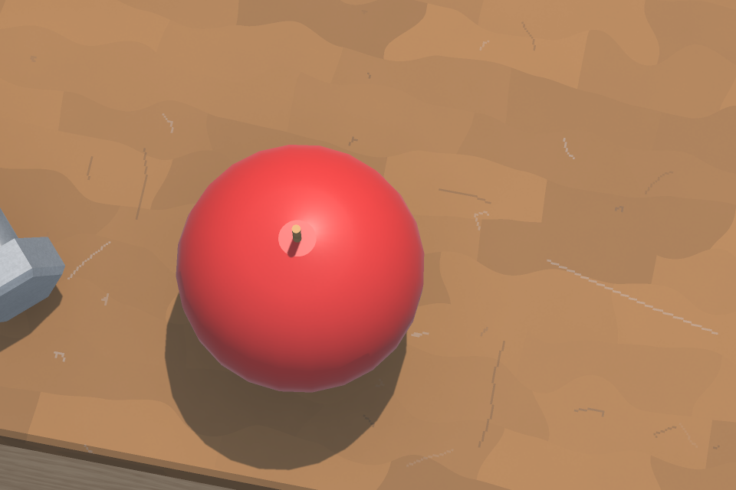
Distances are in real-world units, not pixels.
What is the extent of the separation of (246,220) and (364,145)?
90mm

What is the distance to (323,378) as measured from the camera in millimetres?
508

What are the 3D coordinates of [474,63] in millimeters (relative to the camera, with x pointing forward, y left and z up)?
(581, -37, 63)

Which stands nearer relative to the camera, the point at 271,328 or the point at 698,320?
the point at 271,328

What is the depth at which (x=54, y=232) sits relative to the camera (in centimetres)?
56.4

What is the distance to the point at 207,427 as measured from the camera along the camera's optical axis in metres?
0.548

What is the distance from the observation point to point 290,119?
57.5cm

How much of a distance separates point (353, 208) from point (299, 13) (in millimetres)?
114

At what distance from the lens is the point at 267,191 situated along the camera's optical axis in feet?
1.633

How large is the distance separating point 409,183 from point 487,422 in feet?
0.279

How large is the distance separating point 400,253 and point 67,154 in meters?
0.135

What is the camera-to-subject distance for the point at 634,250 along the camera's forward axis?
0.565 meters

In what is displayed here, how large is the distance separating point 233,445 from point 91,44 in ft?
0.486

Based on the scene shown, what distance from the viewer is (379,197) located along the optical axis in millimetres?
506

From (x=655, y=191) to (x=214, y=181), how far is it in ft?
0.504

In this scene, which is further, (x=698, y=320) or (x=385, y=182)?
(x=698, y=320)

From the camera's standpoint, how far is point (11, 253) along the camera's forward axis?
1.739 feet

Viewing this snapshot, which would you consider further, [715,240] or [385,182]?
[715,240]

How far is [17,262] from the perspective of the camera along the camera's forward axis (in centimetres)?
52.9

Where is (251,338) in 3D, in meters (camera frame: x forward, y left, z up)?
(0.496, 0.034, -0.028)

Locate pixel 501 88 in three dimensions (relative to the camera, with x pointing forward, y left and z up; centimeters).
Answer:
(57.9, -4.6, 5.4)
